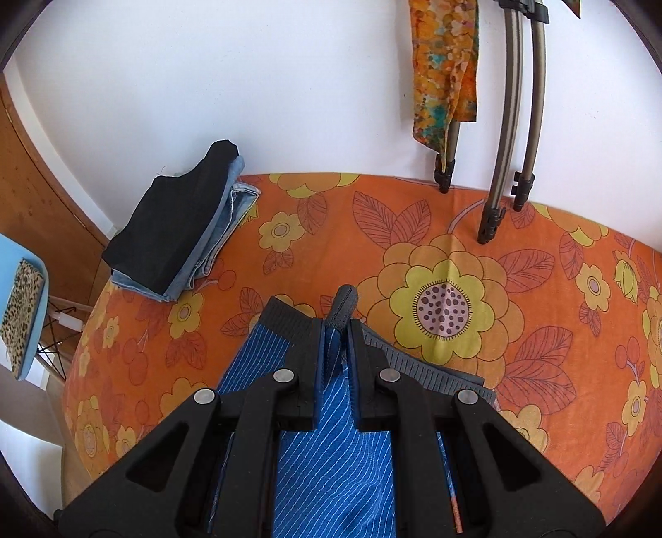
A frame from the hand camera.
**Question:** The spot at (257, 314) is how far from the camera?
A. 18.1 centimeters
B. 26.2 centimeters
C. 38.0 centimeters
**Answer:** B

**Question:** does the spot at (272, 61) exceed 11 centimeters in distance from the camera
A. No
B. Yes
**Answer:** B

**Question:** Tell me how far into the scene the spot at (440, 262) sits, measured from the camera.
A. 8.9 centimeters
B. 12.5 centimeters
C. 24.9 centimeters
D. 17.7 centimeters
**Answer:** C

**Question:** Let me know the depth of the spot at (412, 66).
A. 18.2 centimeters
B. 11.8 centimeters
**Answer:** A

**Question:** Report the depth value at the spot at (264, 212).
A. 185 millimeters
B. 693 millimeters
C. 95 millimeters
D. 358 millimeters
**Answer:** D

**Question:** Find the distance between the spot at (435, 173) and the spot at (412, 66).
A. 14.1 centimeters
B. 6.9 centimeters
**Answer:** A

